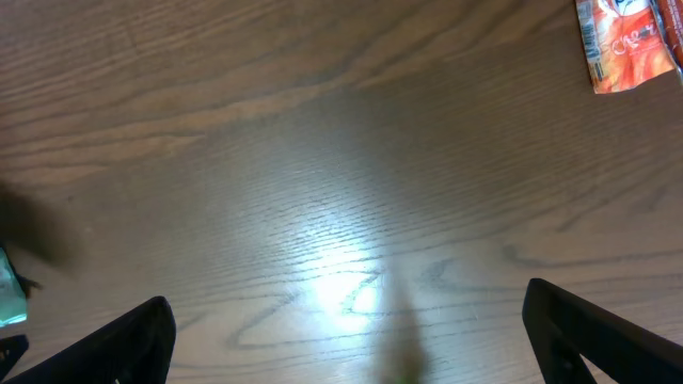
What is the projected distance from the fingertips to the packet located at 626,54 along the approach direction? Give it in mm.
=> Close to 196 mm.
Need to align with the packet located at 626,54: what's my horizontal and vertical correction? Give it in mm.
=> 207 mm right and 57 mm up should do it.
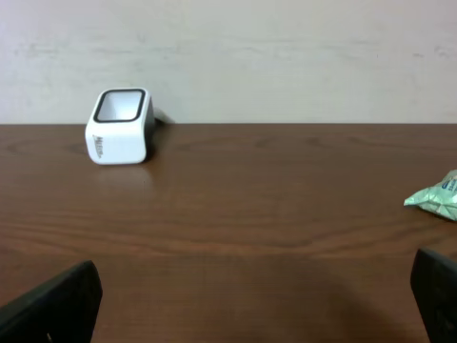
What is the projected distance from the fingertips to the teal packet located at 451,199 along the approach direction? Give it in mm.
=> Close to 231 mm.
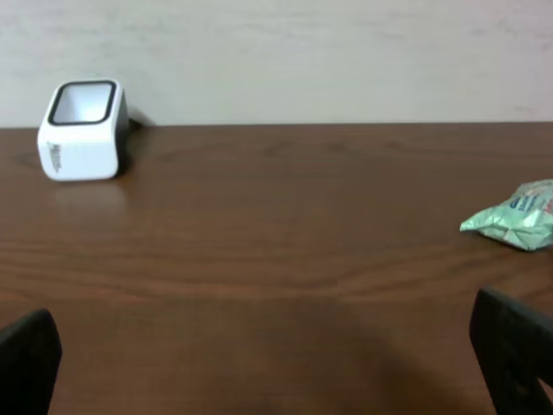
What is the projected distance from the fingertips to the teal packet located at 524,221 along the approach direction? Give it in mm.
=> Close to 232 mm.
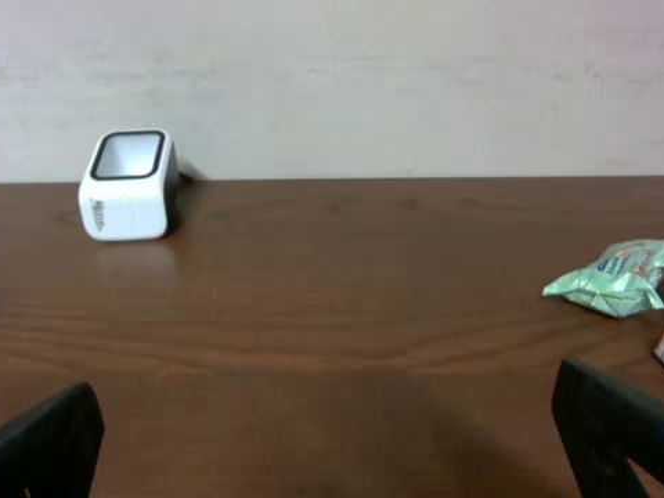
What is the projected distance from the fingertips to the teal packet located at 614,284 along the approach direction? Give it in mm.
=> Close to 232 mm.
